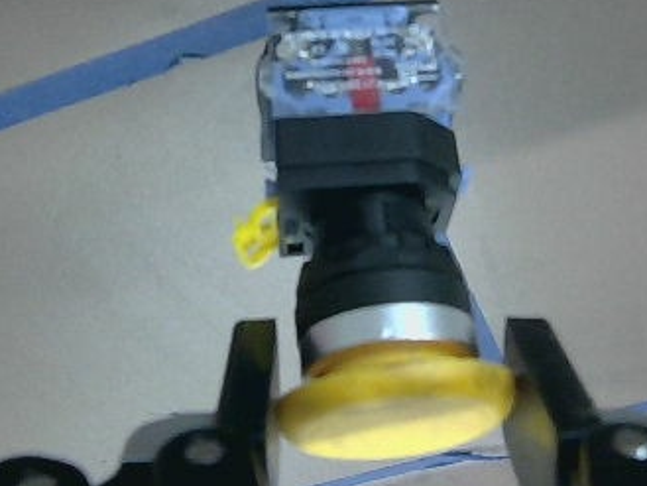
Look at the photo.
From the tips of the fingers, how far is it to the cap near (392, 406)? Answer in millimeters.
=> 31
